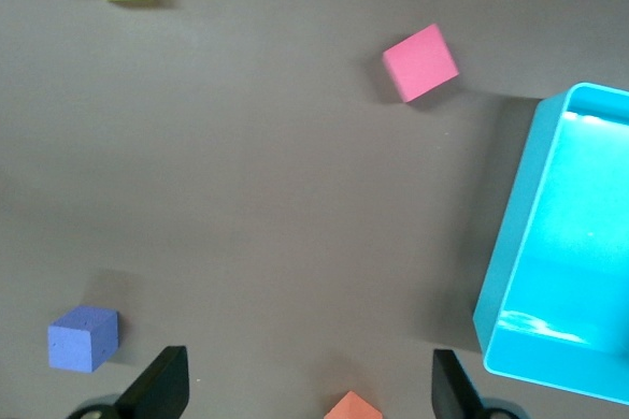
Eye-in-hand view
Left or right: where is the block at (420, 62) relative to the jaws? Right
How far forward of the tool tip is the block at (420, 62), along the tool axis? 11.5 inches
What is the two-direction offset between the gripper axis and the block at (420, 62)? Right: 3.8 inches, then up: 7.0 inches
